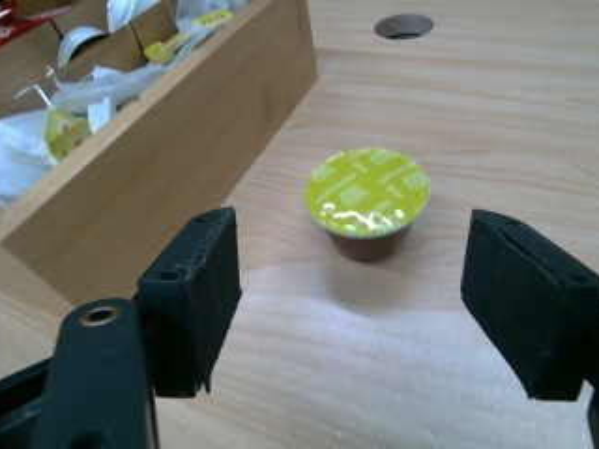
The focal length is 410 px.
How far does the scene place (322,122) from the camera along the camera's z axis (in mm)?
272

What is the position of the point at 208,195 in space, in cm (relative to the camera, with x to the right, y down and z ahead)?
(-4.9, -1.6, 22.3)

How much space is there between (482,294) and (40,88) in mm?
226

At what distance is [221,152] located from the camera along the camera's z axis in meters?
0.224

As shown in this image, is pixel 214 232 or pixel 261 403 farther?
pixel 261 403

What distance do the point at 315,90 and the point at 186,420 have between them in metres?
0.230

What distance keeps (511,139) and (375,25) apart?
0.186 metres

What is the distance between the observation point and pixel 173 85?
0.184m

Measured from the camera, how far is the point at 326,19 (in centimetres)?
37.8

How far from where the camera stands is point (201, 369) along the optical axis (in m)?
0.072

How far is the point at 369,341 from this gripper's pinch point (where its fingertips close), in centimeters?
7.1

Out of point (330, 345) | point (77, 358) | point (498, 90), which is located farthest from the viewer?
point (498, 90)

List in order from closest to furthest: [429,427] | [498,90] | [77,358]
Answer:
[77,358]
[429,427]
[498,90]

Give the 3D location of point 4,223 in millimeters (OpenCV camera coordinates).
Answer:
(-98, 0, 139)

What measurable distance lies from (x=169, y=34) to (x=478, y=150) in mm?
210

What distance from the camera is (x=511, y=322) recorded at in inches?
2.99

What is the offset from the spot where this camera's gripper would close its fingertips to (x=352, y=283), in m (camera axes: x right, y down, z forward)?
(0.011, 0.021, 0.074)

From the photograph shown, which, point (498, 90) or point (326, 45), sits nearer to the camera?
point (498, 90)

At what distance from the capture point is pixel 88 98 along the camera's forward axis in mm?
193

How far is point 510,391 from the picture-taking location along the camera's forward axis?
0.473ft

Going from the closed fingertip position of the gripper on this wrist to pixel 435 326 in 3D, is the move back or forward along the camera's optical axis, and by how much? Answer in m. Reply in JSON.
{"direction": "forward", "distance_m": 0.053}

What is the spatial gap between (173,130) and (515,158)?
7.10 inches

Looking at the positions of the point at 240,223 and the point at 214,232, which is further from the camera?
the point at 240,223

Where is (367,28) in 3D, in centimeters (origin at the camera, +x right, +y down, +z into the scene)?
(6.0, -17.1, 35.1)

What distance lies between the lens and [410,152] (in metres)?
0.238

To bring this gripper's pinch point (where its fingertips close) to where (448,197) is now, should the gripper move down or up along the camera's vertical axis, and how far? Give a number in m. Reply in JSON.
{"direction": "up", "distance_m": 0.021}

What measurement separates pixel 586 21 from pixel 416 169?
0.810 ft
